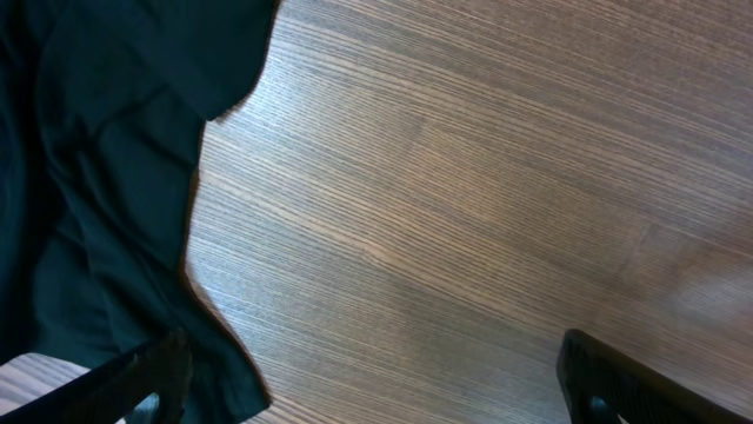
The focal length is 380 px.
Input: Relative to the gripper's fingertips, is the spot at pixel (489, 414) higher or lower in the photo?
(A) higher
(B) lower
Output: (B) lower
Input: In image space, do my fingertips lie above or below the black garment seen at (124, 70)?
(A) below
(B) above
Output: (A) below
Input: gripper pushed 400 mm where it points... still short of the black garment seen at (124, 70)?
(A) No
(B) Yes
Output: (A) No
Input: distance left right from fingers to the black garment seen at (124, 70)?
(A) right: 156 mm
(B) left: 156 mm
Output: (B) left: 156 mm
